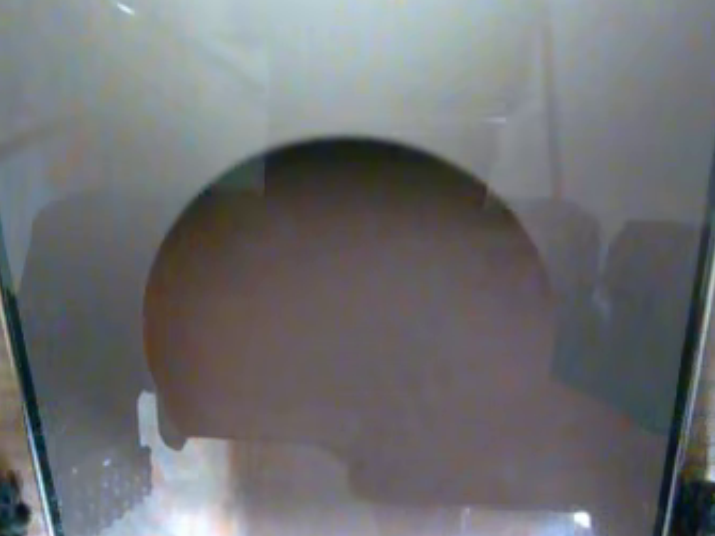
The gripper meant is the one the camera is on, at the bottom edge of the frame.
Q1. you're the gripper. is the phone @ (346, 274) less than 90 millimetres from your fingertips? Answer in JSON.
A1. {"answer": true}

